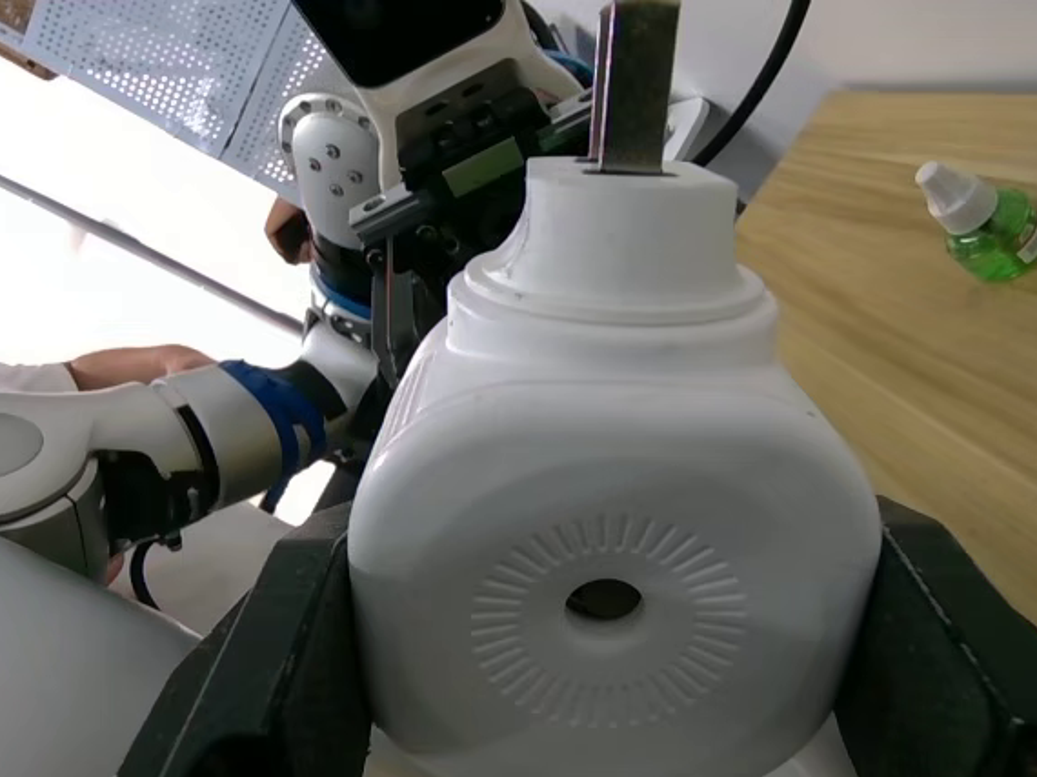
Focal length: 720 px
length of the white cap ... 44 mm.
